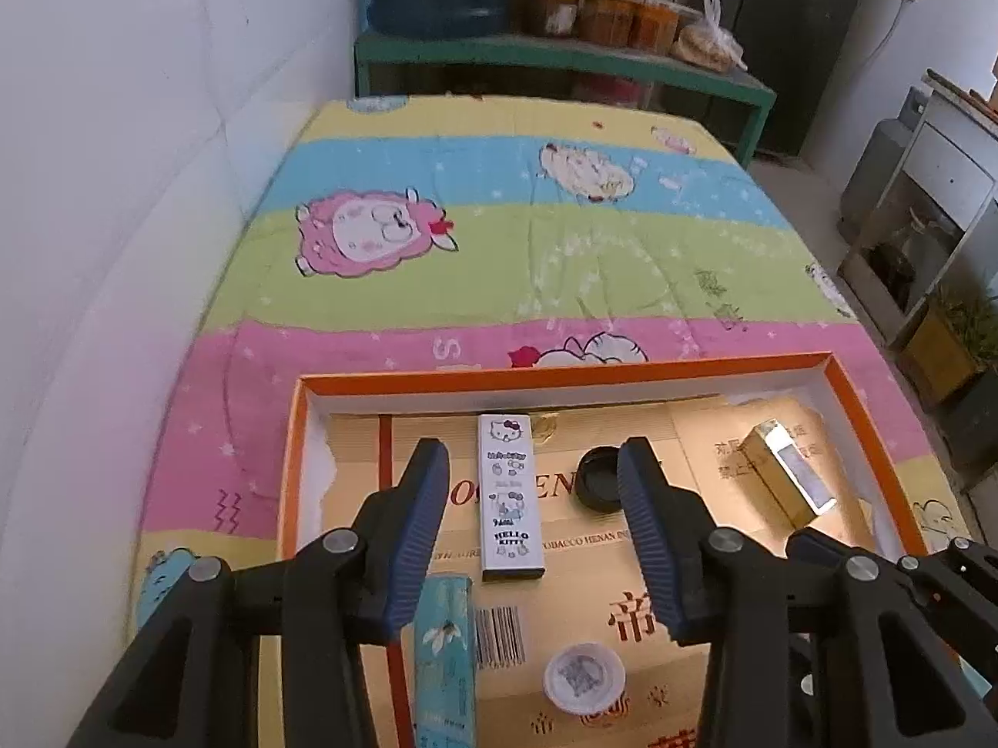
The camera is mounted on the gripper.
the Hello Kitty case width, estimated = 23 millimeters
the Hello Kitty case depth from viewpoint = 207 millimeters
